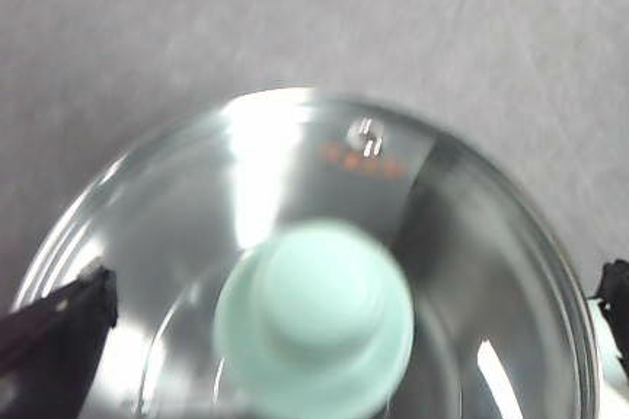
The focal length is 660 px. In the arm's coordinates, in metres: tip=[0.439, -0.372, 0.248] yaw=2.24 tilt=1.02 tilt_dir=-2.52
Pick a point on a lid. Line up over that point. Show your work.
Lid: pixel (277, 198)
Where the gripper would land: (358, 337)
Error right in the picture ≈ -0.024 m
Error up in the picture ≈ 0.068 m
Picture right, in the arm's axes = (cos(yaw), sin(yaw)) = (cos(2.24), sin(2.24)) = (-0.620, 0.784)
Picture up, in the arm's axes = (-sin(yaw), cos(yaw)) = (-0.784, -0.620)
Move = error right * picture right + error up * picture up = -0.024 * (-0.620, 0.784) + 0.068 * (-0.784, -0.620) = (-0.038, -0.061) m
New position = tip + move = (0.439, -0.372) + (-0.038, -0.061) = (0.401, -0.433) m
Distance to move = sqrt((-0.038)^2 + (-0.061)^2) = 0.072 m
Already lined up (within 0.02 m)? 0.072 >= 0.02, so no
